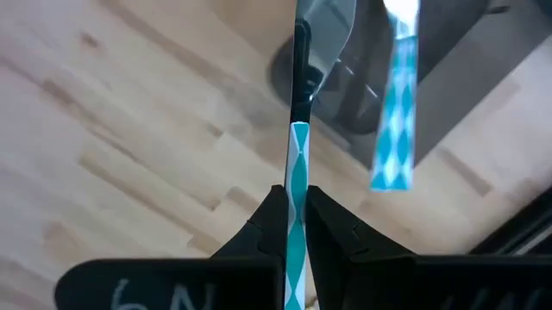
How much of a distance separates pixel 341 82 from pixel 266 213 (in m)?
0.228

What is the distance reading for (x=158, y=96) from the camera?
0.936 ft

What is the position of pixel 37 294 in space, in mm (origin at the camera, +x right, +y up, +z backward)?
(-320, -193, -378)

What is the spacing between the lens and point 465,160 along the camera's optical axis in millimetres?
304

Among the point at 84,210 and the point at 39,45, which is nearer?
the point at 39,45

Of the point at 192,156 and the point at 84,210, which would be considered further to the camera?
the point at 84,210

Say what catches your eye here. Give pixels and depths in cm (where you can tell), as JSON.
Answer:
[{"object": "blue patterned handle", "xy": [296, 226]}, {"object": "light-blue-handled utensil", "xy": [297, 155]}, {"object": "grey bin", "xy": [448, 77], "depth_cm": 27.3}]

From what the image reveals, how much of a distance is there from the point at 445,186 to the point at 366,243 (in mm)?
308

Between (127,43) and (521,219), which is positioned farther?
(521,219)

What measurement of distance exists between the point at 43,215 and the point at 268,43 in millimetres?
335

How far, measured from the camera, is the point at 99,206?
0.330m

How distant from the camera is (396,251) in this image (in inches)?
2.43

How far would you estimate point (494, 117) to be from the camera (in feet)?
0.942

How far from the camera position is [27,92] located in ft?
0.935

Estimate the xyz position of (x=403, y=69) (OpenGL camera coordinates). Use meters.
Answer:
(0.100, 0.065, -0.214)

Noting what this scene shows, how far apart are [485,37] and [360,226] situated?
0.287 meters

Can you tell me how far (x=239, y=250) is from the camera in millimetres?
60

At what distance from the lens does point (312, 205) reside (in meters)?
0.088
